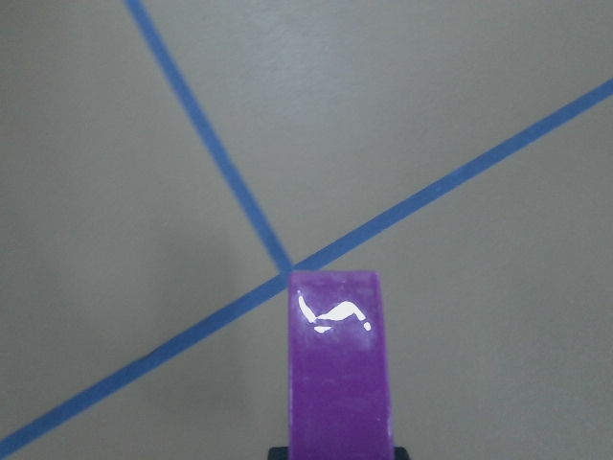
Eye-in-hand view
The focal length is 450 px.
[request] i need the depth for the point at (401, 394)
Give it in cm.
[reply] Close to 26.0 cm.
[request] So how far away from us is the point at (375, 41) in this picture? Give it in cm.
[reply] 30.3 cm from the camera.
[request] Let me know the depth of the point at (4, 63). Give it in cm.
[reply] It's roughly 29.4 cm from the lens.
[request] Tell me if the point at (54, 121) is beyond 70 cm from the camera.
[reply] No
[request] So how far away from us is the point at (324, 235) in this picture? Give it in cm.
[reply] The point at (324, 235) sits about 27.7 cm away.
[request] what is distance of the point at (438, 80) to the camera
Give it in cm.
[reply] Estimated at 29.8 cm.
